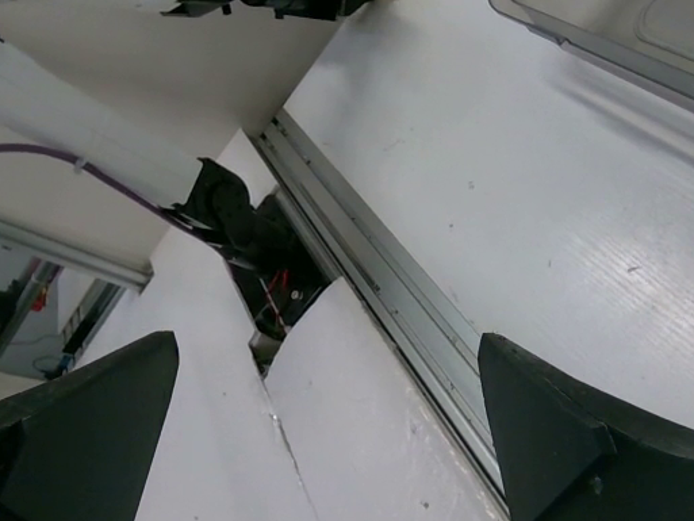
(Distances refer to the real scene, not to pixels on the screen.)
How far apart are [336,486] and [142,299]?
550 millimetres

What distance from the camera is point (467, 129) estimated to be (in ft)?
1.65

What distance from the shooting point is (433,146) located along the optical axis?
52.7 centimetres

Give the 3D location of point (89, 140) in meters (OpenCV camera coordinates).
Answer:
(-0.217, -0.102, 0.448)

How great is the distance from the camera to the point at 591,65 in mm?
431

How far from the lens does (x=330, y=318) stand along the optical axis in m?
0.53

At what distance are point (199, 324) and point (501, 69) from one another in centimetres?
48.5

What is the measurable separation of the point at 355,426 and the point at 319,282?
0.547 feet

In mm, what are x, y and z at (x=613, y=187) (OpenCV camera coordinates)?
(191, -52, 380)

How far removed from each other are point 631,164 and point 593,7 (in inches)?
6.47

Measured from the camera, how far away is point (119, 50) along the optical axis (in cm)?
70.6

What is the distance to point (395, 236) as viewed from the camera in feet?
1.71

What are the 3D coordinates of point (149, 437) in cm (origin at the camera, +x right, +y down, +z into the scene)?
(-4.8, 4.3, 12.7)

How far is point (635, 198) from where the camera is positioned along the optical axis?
14.40 inches

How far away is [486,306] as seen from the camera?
1.372 ft

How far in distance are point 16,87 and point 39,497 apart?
0.42 m

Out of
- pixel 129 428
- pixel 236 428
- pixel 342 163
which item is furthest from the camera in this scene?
pixel 342 163

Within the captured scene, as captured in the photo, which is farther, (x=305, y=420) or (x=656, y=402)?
(x=305, y=420)

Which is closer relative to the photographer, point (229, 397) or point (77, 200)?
point (229, 397)

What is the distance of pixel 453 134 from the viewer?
51.3 cm

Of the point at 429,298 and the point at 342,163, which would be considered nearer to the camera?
the point at 429,298

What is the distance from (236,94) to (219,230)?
0.34 m

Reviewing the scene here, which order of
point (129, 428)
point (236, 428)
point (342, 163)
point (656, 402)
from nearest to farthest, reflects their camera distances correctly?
point (129, 428)
point (656, 402)
point (236, 428)
point (342, 163)
